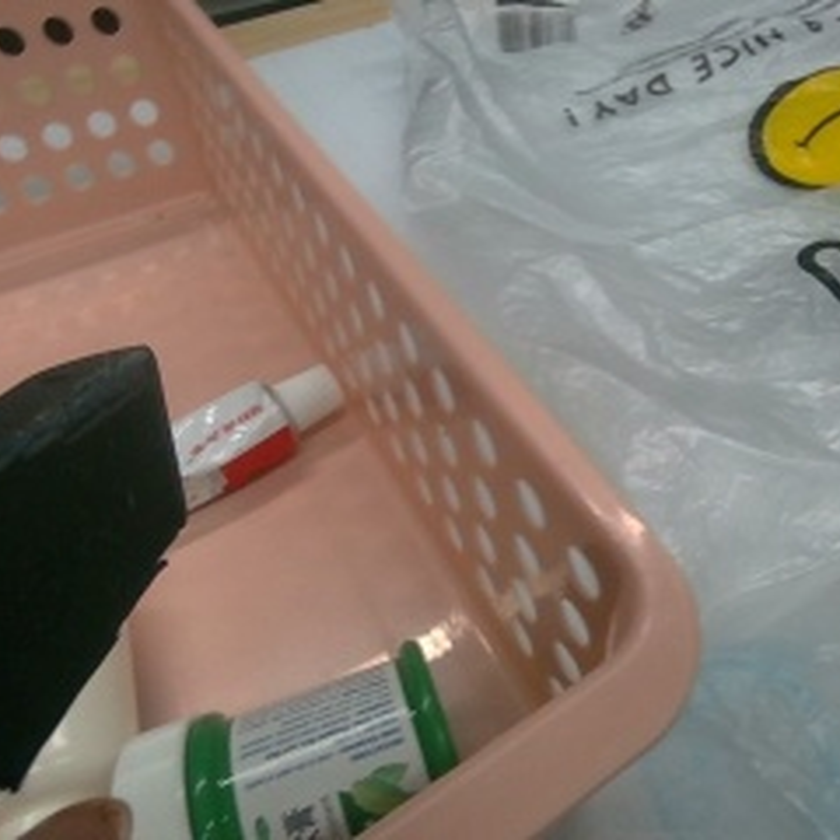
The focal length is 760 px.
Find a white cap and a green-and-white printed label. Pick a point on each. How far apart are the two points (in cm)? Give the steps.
White cap: at (148, 764), depth: about 13.0 cm
Green-and-white printed label: at (323, 750), depth: about 13.0 cm
Offset across the image: about 3.0 cm
Depth offset = 13.0 - 13.0 = 0.0 cm
Distance = sqrt(offset across the image^2 + depth offset^2) = sqrt(3.0^2 + 0.0^2) = 3.0 cm
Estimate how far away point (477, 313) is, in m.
0.26
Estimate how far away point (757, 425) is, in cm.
22.4
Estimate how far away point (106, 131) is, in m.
0.27
